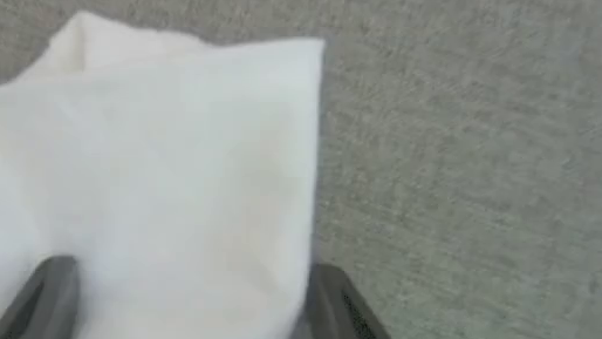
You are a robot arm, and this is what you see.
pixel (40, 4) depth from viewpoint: 0.097 m
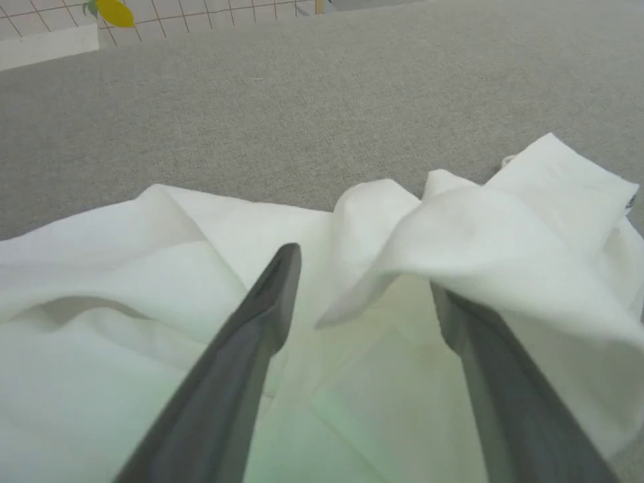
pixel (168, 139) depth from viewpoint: 0.199 m
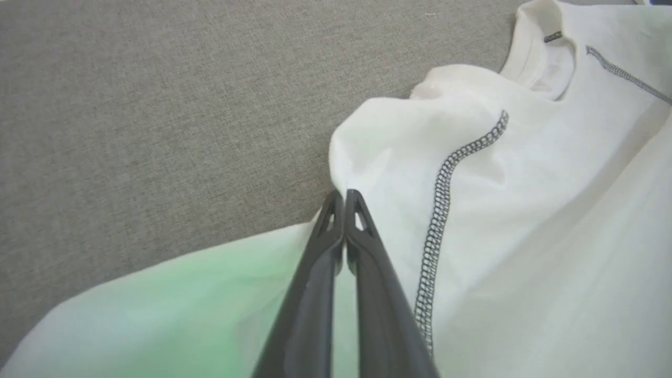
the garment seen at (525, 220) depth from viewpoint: 0.152 m
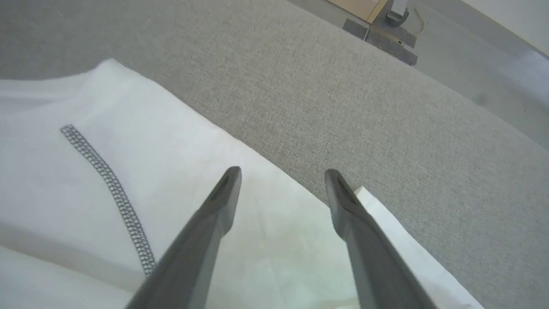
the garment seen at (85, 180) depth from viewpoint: 0.115 m
